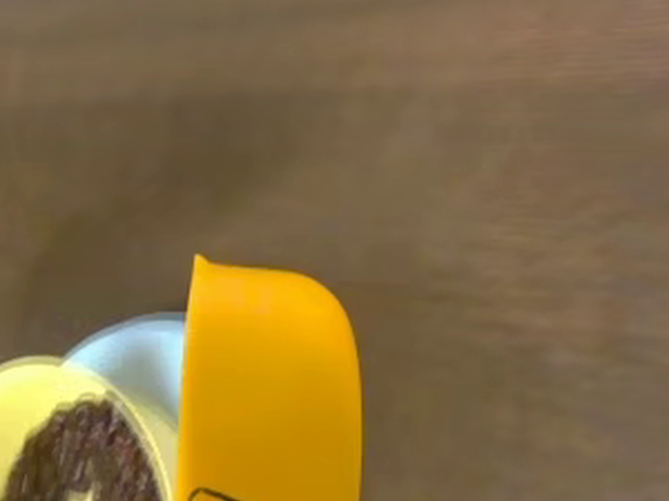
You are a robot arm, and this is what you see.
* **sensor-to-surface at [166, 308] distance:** 330 mm
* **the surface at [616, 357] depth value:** 270 mm
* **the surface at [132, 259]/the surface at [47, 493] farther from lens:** the surface at [132, 259]
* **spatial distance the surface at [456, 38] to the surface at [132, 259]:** 173 mm
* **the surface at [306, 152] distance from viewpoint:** 323 mm
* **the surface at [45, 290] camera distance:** 354 mm
